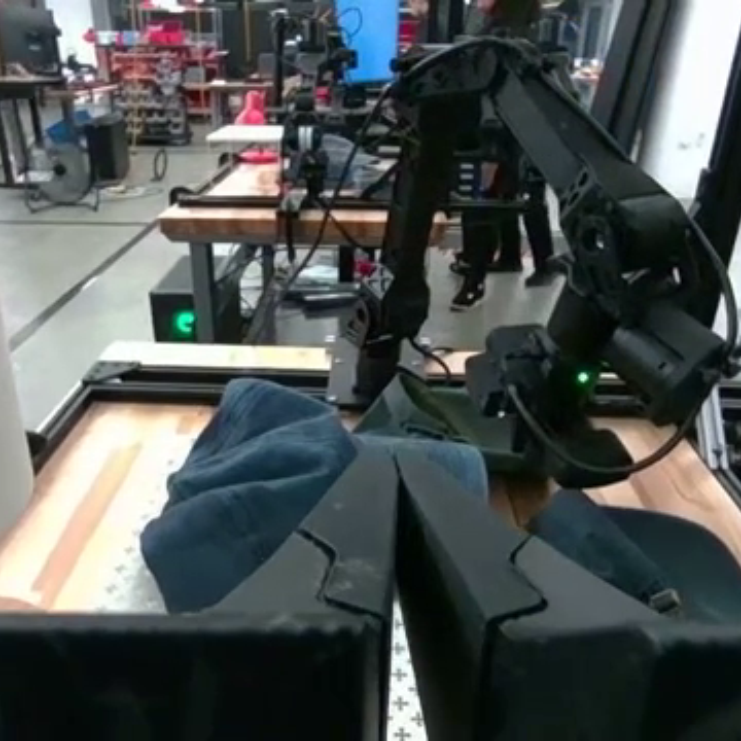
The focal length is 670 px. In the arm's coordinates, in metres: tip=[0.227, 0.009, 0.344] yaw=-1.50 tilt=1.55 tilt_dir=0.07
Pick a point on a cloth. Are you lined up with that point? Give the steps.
Cloth: at (272, 453)
Going straight down, the gripper lands: below the image
Gap right in the image ≈ -0.048 m
Gap up in the image ≈ 0.266 m
Image right, in the arm's axes = (cos(yaw), sin(yaw)) = (cos(-1.50), sin(-1.50)) = (0.071, -0.997)
Image up, in the arm's axes = (-sin(yaw), cos(yaw)) = (0.997, 0.071)
Move = gap right · image right + gap up · image up = -0.048 · (0.071, -0.997) + 0.266 · (0.997, 0.071) = (0.262, 0.067) m
Target = tip + move = (0.227, 0.009) + (0.262, 0.067) = (0.489, 0.076) m
Length of the move = √(0.262² + 0.067²) = 0.270 m
Lined up (within 0.02 m)? 0.270 ≥ 0.02, so no
